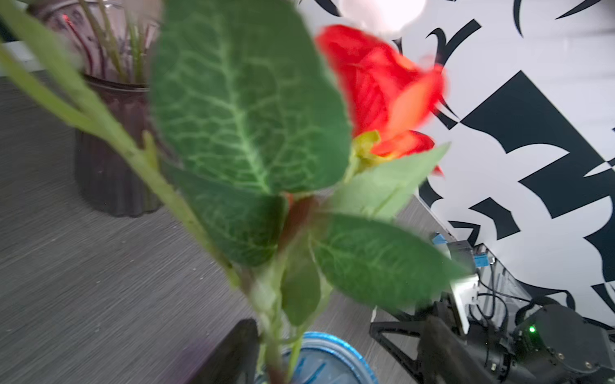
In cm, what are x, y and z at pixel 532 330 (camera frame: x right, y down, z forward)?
(22.2, 12.8, 25.2)

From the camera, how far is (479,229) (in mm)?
625

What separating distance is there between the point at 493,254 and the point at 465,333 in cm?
42.7

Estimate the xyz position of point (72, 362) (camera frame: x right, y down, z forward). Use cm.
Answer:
(-21.8, 15.0, 29.1)

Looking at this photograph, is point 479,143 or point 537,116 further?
point 479,143

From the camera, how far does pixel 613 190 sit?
42.9 centimetres

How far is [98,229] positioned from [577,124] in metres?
0.726

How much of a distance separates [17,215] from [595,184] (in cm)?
83.5

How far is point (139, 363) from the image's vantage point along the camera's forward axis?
0.309 meters

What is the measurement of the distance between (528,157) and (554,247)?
0.666 ft

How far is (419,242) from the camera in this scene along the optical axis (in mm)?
63

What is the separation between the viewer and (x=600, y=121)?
401mm

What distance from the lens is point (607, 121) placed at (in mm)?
394

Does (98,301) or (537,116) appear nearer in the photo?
(98,301)

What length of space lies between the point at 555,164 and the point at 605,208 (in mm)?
112

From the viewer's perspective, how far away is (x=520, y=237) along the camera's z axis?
1.876 ft

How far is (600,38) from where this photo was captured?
0.360 meters

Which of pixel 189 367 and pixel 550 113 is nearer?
pixel 189 367

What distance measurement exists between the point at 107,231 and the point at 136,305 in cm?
8.9

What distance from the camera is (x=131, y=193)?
326mm

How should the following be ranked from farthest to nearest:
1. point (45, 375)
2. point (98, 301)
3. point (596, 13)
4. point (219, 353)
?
point (596, 13), point (98, 301), point (45, 375), point (219, 353)

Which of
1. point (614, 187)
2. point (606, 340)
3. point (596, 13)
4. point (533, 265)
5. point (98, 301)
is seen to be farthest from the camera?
point (533, 265)

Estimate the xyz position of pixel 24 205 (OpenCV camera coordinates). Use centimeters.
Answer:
(-30.0, 1.3, 33.2)
